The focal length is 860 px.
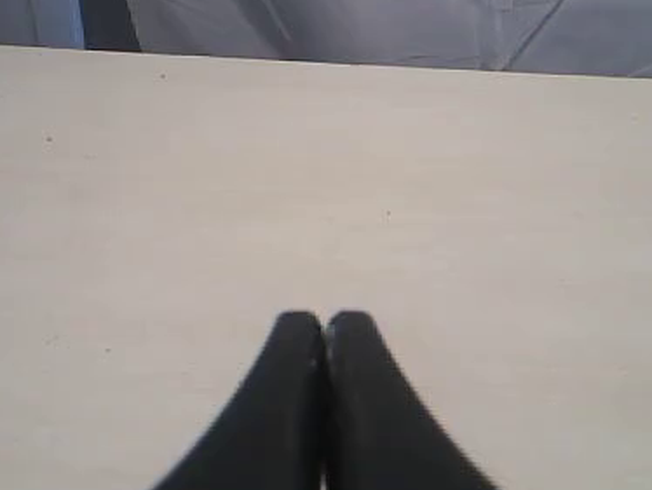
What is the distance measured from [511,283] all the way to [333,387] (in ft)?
1.213

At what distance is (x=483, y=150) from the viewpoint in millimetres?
572

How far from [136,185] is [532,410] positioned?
0.895 feet

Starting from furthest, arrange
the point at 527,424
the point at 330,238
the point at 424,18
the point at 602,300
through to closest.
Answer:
the point at 424,18, the point at 330,238, the point at 602,300, the point at 527,424

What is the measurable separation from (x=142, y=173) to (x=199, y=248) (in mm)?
93

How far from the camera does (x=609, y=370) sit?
402 mm

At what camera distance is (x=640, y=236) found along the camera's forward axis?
492 mm

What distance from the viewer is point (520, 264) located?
46.7 cm

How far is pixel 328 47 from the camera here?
86.2 cm

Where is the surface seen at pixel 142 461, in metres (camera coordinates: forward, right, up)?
(0.354, -0.073, -0.085)

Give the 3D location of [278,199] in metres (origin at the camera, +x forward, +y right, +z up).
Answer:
(0.517, -0.029, 0.027)

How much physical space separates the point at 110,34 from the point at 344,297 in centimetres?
65.8

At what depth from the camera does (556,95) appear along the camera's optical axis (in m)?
0.647

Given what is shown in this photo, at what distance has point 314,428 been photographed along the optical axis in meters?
0.090

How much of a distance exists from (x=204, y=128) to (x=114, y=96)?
0.089 metres

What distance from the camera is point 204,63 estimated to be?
2.243 ft

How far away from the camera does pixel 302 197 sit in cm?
51.8

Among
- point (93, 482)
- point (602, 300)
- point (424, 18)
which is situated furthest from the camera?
point (424, 18)

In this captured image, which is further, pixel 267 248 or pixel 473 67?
pixel 473 67

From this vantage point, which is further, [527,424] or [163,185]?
[163,185]

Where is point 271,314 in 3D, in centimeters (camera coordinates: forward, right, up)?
(42.8, -2.7, -3.4)

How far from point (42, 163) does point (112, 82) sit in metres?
0.129
